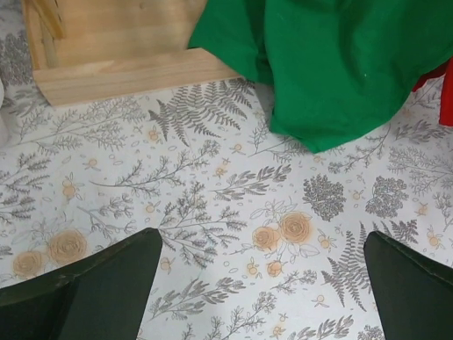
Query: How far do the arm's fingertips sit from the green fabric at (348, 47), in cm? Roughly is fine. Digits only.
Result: 38
